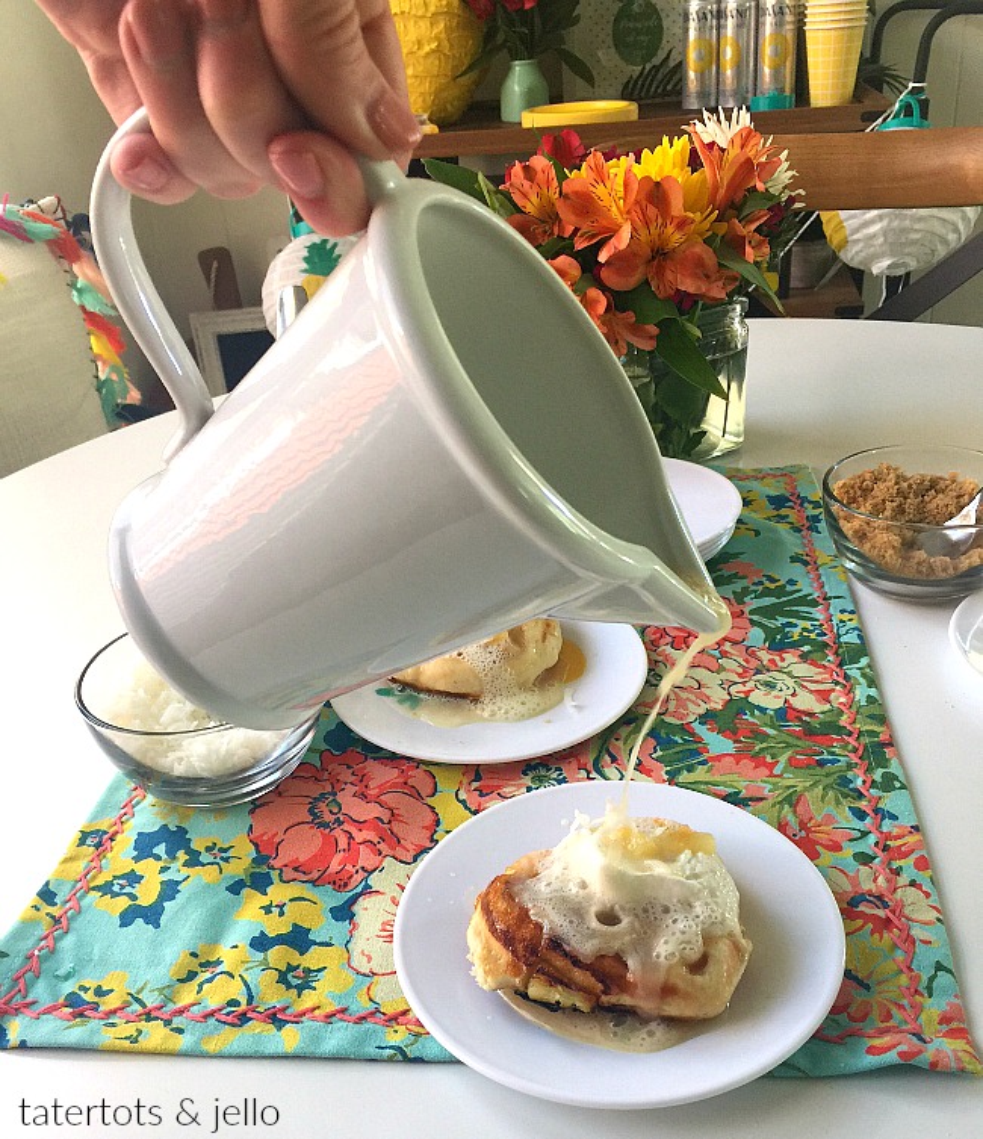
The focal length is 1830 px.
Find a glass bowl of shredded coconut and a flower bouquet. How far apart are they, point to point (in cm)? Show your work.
Glass bowl of shredded coconut: pixel (179, 734), depth ≈ 79.1 cm
Flower bouquet: pixel (655, 245), depth ≈ 100.3 cm
Difference in the image plane ≈ 33.5 cm
Depth difference = 100.3 - 79.1 = 21.2 cm
Straight-line distance = √(difference in the image plane² + depth difference²) = √(33.5² + 21.2²) = 39.6 cm
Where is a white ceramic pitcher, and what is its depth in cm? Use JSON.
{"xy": [390, 471], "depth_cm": 57.0}
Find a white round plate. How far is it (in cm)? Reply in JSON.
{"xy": [586, 1068], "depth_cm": 68.0}
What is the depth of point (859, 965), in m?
0.723
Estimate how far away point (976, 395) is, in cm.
117.8
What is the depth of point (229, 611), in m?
0.614
